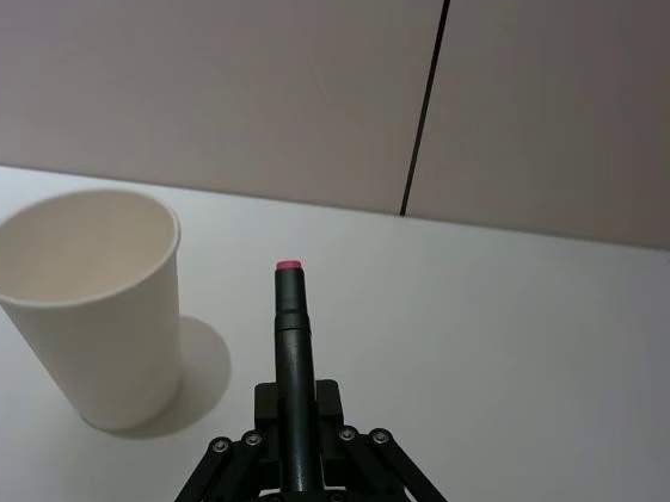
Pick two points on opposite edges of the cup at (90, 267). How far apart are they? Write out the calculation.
Physical span ≈ 14.6 cm
Opposite edges: (40, 203), (180, 382)
Apparent span = √((180 - 40)² + (382 - 203)²) = 227 px
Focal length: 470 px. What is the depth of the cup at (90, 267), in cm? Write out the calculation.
Distance from the camera = focal length × physical span / apparent span = 470 × 14.6 / 227 = 30.2 cm
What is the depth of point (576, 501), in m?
0.294
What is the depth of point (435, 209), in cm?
47.0
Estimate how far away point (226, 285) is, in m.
0.399
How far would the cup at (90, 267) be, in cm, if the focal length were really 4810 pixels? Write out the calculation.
Distance from the camera = focal length × physical span / apparent span = 4810 × 14.6 / 227 = 309.4 cm
